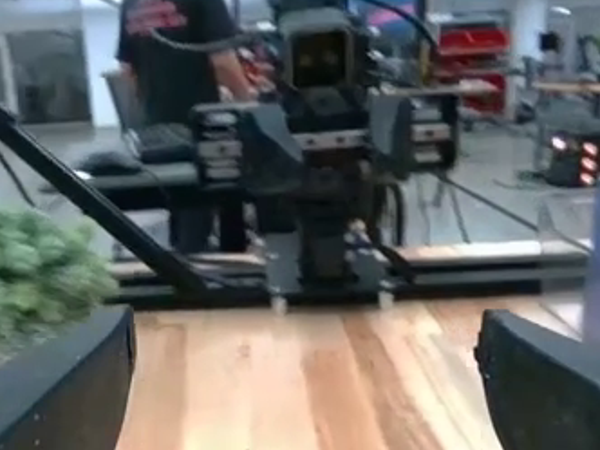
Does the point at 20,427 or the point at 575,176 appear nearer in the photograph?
the point at 20,427

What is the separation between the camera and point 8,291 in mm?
378

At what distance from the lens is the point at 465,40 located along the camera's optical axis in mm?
4933

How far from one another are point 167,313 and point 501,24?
4945 mm

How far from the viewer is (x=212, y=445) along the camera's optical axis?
0.38m

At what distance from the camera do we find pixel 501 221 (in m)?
3.80

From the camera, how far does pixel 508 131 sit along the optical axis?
5.08m

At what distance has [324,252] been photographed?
0.60 m

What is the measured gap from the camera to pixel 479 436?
0.39m

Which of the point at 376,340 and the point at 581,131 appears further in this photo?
the point at 581,131

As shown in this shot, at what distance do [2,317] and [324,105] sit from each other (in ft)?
0.86

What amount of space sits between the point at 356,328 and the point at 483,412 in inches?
6.17

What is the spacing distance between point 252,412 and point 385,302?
0.22 m

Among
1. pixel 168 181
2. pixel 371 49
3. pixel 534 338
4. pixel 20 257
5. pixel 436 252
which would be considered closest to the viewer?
pixel 534 338

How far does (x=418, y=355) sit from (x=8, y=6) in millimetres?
4591

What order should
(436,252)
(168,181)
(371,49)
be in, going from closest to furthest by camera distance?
(371,49) → (436,252) → (168,181)

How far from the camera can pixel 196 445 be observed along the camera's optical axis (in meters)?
0.38

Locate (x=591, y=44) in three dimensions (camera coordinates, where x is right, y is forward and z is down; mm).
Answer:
(2292, 4837, -1428)

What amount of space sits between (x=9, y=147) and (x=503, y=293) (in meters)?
0.51

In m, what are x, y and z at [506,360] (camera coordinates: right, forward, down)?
(0.033, 0.097, 0.022)

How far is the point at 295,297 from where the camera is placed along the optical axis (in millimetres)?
581

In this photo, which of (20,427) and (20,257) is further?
(20,257)

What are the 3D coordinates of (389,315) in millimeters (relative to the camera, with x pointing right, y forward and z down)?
(85, 575, 87)
